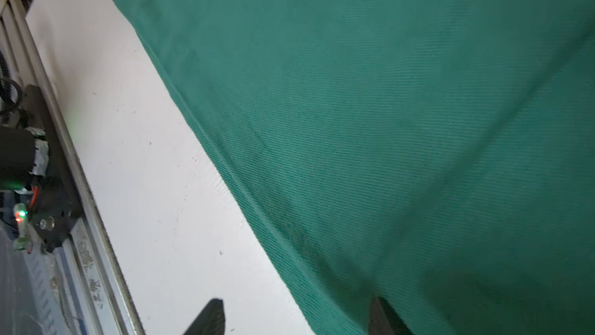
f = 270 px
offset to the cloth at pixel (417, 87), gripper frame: Right by 0.061 metres, then up by 0.060 metres, then forward by 0.068 metres.
